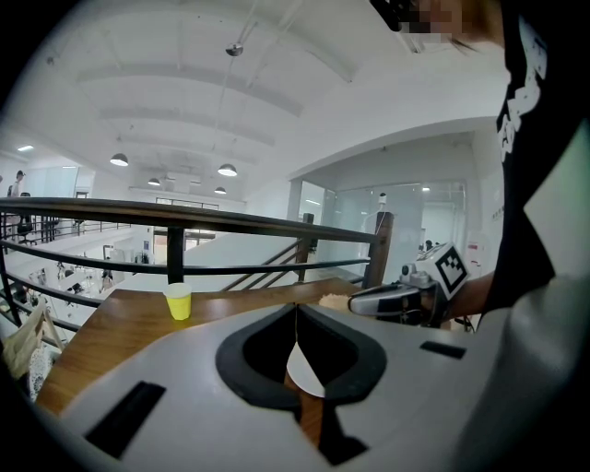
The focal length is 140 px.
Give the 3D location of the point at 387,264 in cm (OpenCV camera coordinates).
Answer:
(213.9, 70.5, 277.9)

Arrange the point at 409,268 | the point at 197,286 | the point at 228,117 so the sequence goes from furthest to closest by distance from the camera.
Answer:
the point at 228,117 > the point at 197,286 > the point at 409,268

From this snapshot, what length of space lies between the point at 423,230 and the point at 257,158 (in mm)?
5295

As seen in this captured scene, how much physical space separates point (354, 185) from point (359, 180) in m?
0.210

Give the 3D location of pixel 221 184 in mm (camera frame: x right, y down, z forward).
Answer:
(-3303, -2226, 5755)

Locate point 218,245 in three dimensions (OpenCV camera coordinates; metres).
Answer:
(-1.074, 0.176, 1.820)

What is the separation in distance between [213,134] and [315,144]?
9.899ft

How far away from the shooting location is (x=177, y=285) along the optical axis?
28.5cm

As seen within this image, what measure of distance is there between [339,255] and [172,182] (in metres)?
6.642

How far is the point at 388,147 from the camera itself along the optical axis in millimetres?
2405

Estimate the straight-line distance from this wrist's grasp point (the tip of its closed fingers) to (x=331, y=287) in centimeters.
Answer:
57.2

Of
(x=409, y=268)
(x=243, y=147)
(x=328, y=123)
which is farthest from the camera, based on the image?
(x=243, y=147)

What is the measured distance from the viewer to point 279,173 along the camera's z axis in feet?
10.858

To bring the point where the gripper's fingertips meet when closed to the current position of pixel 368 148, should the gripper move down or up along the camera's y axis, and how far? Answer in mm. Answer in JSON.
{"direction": "up", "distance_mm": 1177}

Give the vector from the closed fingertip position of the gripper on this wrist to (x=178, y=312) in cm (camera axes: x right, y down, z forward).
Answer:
(-28.6, 13.9, 13.9)

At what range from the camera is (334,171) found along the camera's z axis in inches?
144.01

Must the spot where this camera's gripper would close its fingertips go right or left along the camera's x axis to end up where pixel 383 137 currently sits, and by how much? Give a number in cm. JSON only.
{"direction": "right", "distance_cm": 103.4}

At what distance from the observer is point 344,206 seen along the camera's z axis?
3.962 metres

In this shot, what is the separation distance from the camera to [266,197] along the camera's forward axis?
4.255 m

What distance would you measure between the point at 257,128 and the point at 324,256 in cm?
416.0

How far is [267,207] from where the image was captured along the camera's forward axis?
13.726 feet

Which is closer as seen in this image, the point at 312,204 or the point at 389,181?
the point at 389,181

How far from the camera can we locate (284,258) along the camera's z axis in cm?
232.0

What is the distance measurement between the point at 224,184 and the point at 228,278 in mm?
5294

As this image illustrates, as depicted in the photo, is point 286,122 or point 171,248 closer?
point 171,248

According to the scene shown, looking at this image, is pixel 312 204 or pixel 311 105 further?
pixel 312 204

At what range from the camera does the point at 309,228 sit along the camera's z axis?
694mm
